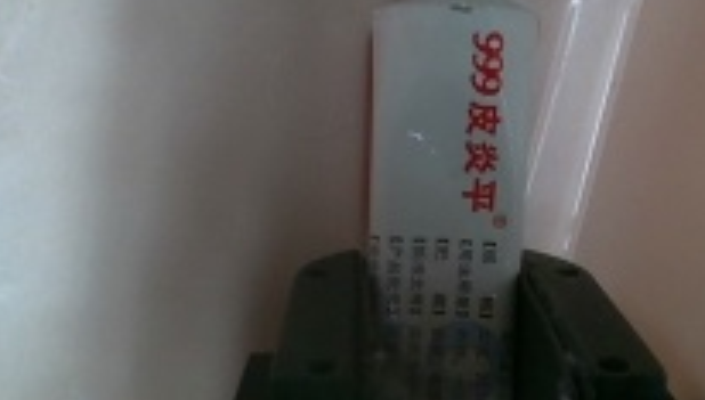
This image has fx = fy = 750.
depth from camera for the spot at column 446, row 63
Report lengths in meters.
Around 0.090 meters.

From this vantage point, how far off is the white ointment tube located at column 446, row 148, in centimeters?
About 9.1 centimeters.

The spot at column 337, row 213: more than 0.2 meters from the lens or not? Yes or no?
No.

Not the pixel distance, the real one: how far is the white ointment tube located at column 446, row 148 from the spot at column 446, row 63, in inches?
Around 0.4 inches, point to point.

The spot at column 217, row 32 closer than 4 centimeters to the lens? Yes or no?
No.

